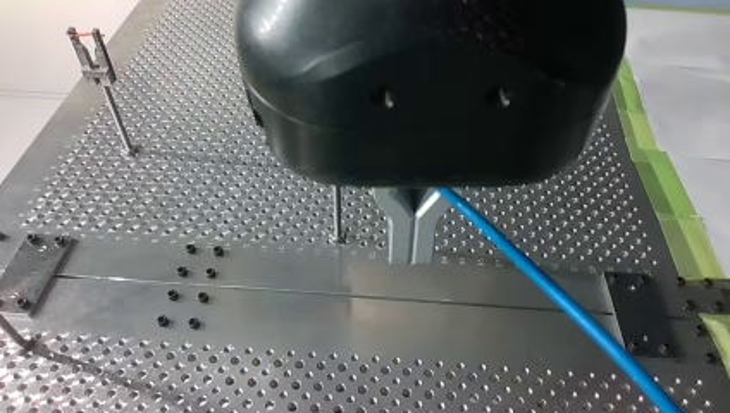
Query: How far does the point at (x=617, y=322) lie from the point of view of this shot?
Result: About 52.7 centimetres from the camera.
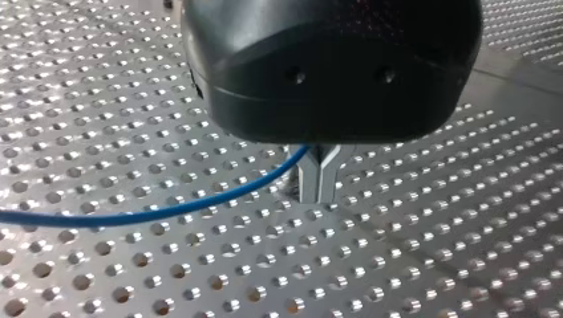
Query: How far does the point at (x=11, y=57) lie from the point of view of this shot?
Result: About 29.9 centimetres from the camera.
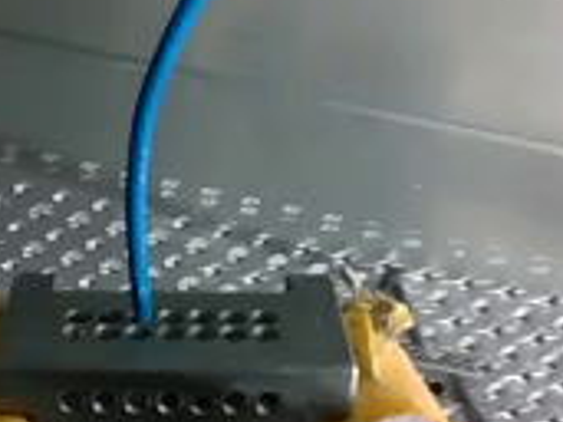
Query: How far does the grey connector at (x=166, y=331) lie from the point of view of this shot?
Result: About 12.2 centimetres from the camera.
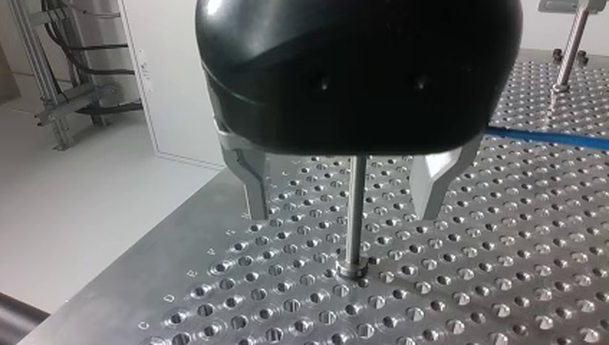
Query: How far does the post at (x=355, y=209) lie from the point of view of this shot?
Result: About 22.7 centimetres from the camera.
